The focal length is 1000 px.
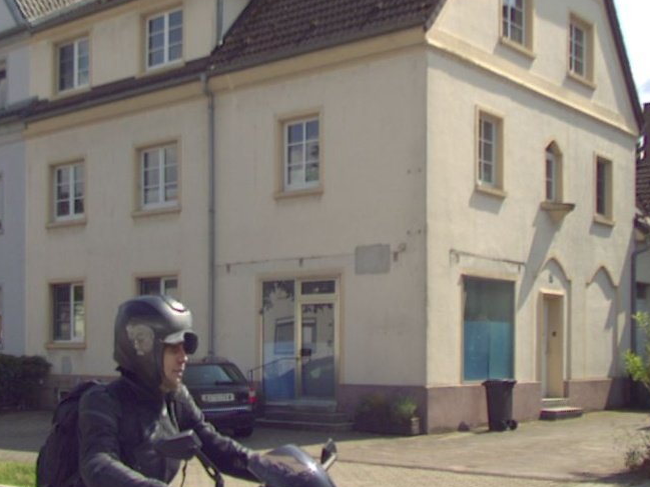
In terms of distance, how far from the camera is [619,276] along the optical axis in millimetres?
25839

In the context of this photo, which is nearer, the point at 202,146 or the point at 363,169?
the point at 363,169

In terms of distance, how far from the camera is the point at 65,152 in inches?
972

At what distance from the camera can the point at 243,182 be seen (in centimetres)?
2111

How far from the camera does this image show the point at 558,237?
2301cm

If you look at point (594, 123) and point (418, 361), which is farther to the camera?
point (594, 123)

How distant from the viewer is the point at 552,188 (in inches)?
921

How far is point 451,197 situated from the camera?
19.2 meters

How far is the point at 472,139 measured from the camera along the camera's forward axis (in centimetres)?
1995

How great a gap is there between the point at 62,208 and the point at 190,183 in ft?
18.3

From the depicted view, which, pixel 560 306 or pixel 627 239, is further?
pixel 627 239

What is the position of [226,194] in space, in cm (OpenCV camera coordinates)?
(-213, -100, 2139)

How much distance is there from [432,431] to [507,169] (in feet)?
19.4

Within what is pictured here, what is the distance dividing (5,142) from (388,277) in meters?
12.4

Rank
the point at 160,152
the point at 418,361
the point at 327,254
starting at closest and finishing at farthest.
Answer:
1. the point at 418,361
2. the point at 327,254
3. the point at 160,152

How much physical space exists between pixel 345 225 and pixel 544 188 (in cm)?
529

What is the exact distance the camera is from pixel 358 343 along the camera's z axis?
62.6ft

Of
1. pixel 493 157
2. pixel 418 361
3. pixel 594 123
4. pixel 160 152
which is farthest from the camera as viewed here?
pixel 594 123

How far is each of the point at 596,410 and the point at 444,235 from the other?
7.80 m

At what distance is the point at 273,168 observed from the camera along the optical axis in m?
20.7

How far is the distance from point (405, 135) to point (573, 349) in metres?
7.57

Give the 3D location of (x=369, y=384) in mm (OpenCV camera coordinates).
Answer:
(811, 2586, 18853)

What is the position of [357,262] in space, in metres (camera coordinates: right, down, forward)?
(0.57, 0.37, 19.25)
